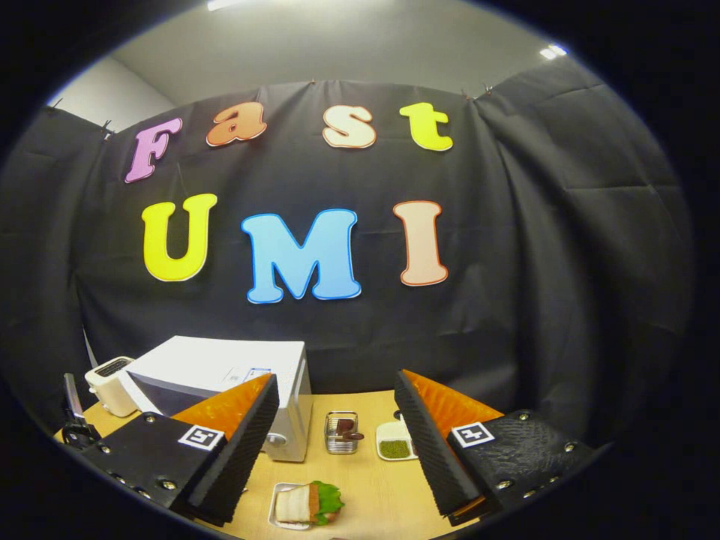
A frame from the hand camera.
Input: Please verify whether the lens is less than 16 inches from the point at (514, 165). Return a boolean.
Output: false
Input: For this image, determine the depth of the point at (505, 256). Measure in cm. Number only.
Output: 73.4
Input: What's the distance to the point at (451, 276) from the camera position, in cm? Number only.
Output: 74.4
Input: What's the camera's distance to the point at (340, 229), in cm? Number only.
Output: 69.7
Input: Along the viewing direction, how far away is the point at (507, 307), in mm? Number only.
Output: 729
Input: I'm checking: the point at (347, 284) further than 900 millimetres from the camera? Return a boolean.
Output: false
